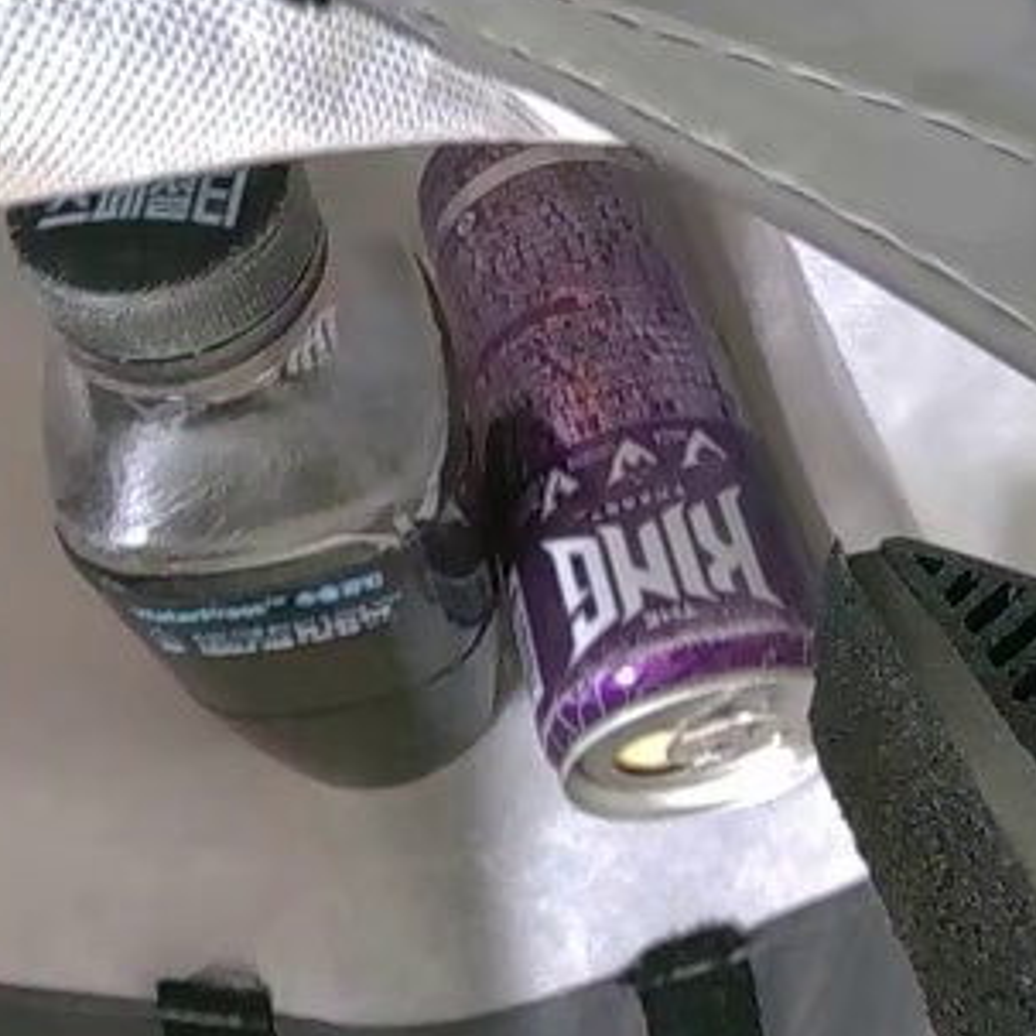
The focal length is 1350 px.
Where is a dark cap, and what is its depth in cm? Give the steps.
Location: (162, 268)
Endpoints: (50, 302), (323, 252)
Apparent span = √((323 - 50)² + (302 - 252)²) = 278 px
Physical span ≈ 3.9 cm
Depth = focal length × physical span / apparent span = 1350 × 3.9 / 278 = 18.9 cm
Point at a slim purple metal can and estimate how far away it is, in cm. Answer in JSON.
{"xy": [634, 463], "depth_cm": 24.6}
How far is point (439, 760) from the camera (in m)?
0.29
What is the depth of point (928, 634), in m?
0.10
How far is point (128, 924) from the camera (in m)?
0.25
